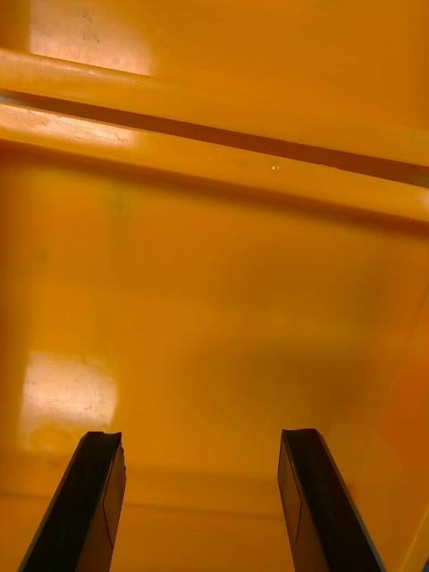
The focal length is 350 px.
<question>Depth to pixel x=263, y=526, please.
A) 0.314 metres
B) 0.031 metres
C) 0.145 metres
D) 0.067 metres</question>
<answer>A</answer>
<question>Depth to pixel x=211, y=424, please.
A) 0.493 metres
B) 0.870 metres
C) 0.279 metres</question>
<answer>C</answer>
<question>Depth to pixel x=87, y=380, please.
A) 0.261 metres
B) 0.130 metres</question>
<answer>A</answer>
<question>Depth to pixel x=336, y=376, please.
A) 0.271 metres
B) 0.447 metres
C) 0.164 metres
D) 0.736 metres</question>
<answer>A</answer>
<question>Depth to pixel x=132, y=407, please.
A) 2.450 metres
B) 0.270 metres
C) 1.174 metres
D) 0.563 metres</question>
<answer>B</answer>
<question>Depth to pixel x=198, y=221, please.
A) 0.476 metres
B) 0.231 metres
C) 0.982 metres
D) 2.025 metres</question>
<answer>B</answer>
